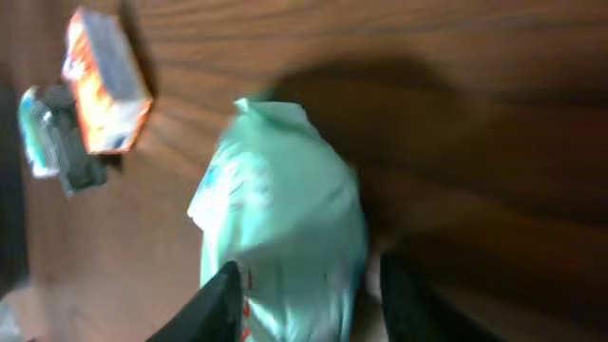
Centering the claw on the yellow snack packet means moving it 11.2 cm left and 5.1 cm up.
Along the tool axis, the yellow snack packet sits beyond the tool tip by 10.4 cm.
